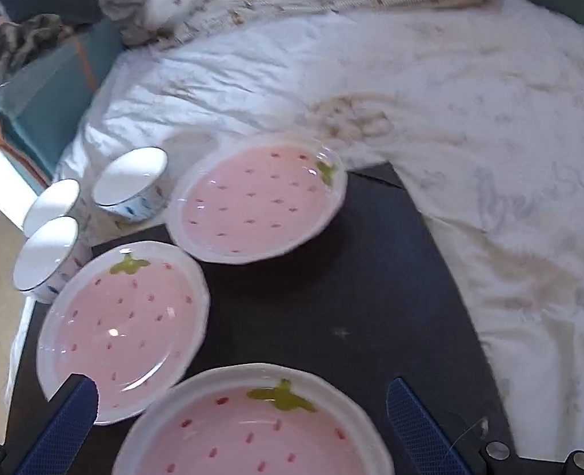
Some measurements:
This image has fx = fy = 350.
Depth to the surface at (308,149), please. about 40.1 centimeters
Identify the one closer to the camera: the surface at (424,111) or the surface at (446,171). the surface at (446,171)
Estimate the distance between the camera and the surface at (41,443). about 5.6 centimeters
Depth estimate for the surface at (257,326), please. about 29.4 centimeters
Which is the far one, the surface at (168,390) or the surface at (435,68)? the surface at (435,68)
